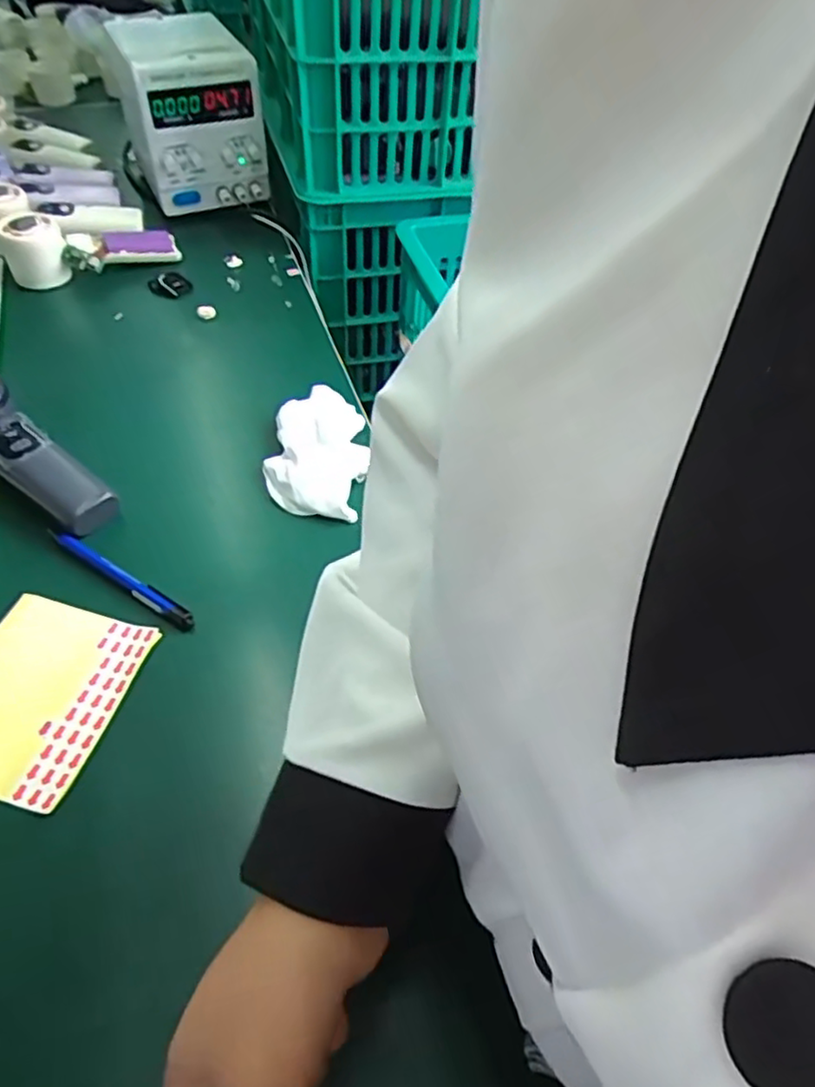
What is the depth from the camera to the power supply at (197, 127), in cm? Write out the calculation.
Edge pixels: (173, 14), (205, 211)
Actual span across the view: about 22.8 cm
Span in pixels = sqrt((205 - 173)^2 + (211 - 14)^2) = 200 px
Focal length: about 680 px
Depth = focal length * actual span / span in pixels = 680 * 22.8 / 200 = 77.5 cm
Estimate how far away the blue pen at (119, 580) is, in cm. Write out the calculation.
Edge pixels: (52, 534), (194, 627)
Actual span across the view: about 11.5 cm
Span in pixels = sqrt((194 - 52)^2 + (627 - 534)^2) = 170 px
Depth = focal length * actual span / span in pixels = 680 * 11.5 / 170 = 46.0 cm
